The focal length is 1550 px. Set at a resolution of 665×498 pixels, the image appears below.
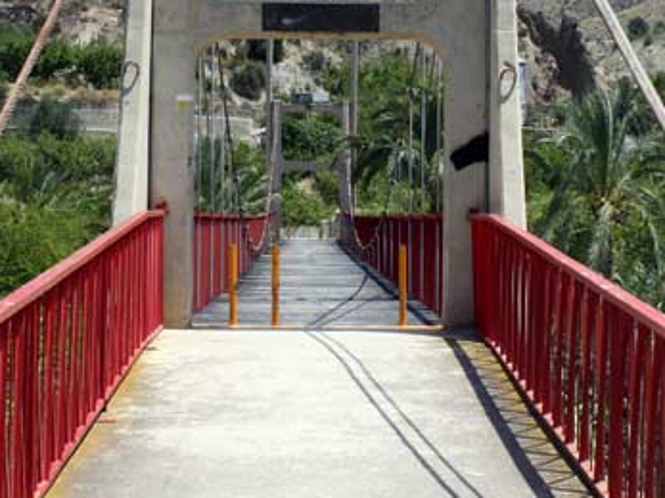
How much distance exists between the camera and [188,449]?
793 cm

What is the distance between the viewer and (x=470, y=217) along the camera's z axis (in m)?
12.1

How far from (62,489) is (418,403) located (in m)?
2.65

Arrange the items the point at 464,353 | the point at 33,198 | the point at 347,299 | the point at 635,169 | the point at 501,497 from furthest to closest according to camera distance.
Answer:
the point at 33,198
the point at 635,169
the point at 347,299
the point at 464,353
the point at 501,497

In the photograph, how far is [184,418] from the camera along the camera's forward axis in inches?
341

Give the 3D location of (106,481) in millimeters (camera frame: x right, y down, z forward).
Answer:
(-1043, 1070, 7273)

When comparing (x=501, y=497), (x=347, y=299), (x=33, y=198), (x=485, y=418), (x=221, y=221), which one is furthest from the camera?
(x=33, y=198)

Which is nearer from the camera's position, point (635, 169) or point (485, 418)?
point (485, 418)

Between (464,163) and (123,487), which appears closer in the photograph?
(123,487)

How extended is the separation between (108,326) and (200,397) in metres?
0.70

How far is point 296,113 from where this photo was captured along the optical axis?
71791mm

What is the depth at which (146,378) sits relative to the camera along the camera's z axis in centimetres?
985

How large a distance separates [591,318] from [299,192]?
6334 cm

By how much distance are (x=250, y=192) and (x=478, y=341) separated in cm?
4009

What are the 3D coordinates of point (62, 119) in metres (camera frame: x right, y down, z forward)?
(-11.48, -5.51, 66.01)

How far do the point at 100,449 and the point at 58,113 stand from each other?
5971 centimetres

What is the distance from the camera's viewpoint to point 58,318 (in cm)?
743

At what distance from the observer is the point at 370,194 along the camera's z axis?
55.7 m

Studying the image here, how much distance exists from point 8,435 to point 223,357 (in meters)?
4.42

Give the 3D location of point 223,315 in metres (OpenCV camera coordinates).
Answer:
(-1.11, 0.67, 15.94)

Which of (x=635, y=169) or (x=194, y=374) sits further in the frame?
(x=635, y=169)

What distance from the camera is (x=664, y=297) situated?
23.7 metres

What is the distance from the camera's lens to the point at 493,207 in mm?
11959
